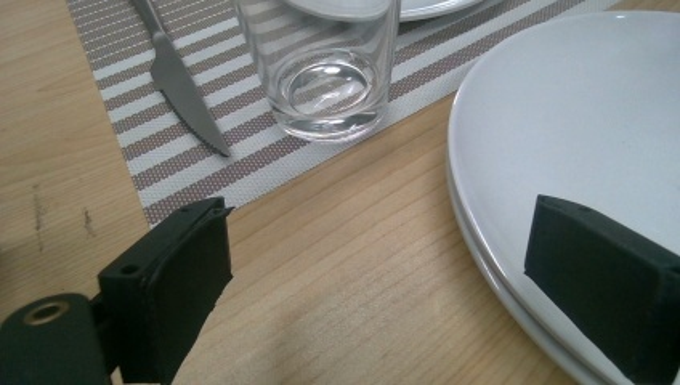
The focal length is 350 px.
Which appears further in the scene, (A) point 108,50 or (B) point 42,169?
(A) point 108,50

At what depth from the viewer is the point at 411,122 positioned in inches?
7.21

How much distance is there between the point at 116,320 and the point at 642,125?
22.0cm

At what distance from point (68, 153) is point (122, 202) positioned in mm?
53

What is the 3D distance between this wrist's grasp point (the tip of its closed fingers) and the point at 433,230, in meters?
0.05

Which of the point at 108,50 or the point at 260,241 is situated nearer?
the point at 260,241

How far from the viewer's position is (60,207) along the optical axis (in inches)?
6.53

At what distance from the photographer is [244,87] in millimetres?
205

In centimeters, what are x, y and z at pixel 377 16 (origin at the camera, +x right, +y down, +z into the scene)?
(1.3, -6.5, 12.8)

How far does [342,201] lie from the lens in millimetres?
159

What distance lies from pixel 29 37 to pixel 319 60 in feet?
0.82

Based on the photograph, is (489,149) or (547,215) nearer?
(547,215)

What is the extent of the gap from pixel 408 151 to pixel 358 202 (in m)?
0.04

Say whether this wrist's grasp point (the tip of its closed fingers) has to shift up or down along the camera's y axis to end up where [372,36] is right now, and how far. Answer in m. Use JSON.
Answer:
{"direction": "up", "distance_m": 0.068}

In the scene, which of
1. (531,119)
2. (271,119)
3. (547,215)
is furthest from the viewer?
(271,119)

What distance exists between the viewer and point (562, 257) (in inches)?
3.19

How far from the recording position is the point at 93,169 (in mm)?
178

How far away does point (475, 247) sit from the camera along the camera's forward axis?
0.12 m

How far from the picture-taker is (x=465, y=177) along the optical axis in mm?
135

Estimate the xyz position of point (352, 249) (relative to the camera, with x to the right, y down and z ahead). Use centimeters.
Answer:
(0.5, 2.4, 14.6)

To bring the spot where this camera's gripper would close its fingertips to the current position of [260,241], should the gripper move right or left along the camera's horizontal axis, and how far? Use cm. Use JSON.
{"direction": "left", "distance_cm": 4.4}

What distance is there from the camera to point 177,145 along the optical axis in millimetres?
183

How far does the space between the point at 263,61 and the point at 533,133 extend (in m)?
0.13

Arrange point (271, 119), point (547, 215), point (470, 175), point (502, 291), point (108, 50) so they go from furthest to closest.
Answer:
point (108, 50) > point (271, 119) > point (470, 175) > point (502, 291) > point (547, 215)

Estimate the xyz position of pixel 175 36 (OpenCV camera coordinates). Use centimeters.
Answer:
(-11.5, -10.8, 23.9)

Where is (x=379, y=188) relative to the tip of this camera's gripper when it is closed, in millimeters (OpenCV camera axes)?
(8, -9, 48)

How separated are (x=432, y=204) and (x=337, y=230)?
0.04 metres
